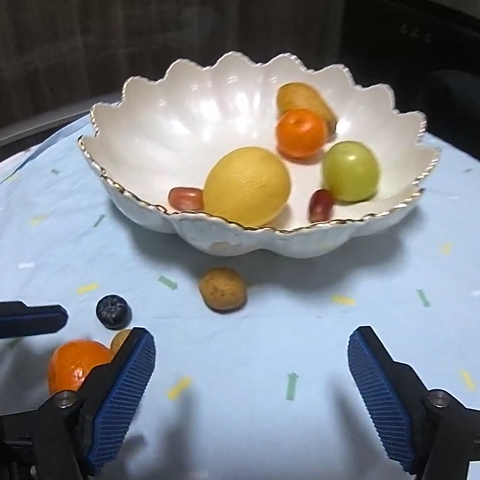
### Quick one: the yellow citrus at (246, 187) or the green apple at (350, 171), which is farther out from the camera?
green apple

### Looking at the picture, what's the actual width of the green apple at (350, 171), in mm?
45

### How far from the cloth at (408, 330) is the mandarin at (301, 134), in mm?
181

